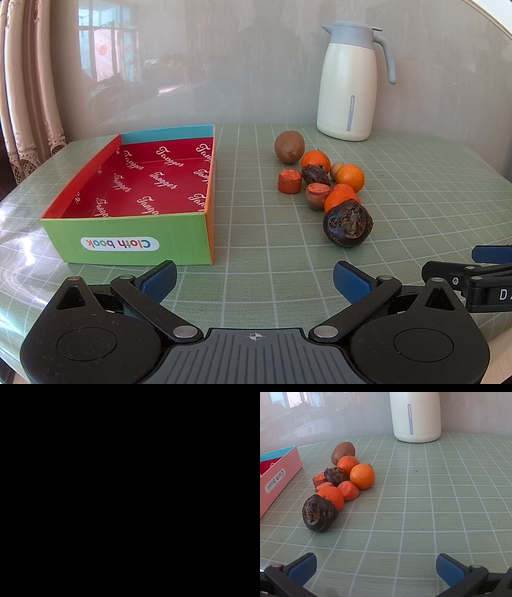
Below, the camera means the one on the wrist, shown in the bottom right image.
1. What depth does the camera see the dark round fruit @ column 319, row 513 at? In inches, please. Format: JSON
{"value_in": 7.8}
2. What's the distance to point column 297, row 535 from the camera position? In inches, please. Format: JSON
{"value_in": 8.4}
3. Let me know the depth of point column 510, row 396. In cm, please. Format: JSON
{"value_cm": 40.8}
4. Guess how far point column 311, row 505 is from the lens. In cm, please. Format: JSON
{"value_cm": 19.7}
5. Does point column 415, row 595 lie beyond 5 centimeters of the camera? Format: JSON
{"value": true}
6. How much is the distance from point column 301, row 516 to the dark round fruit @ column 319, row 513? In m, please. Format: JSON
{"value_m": 0.069}
